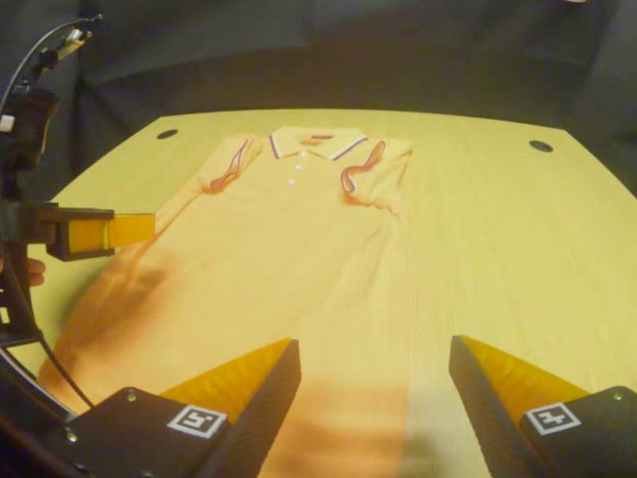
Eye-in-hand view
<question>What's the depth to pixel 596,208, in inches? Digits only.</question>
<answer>13.0</answer>
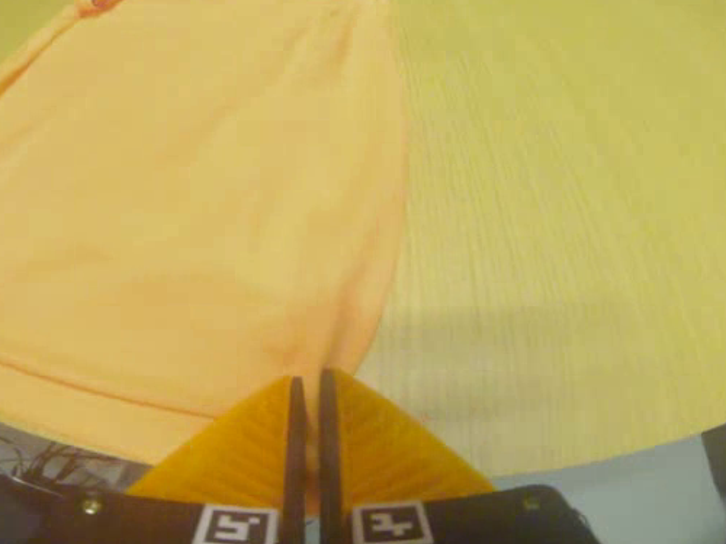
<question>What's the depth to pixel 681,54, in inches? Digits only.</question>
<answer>10.5</answer>
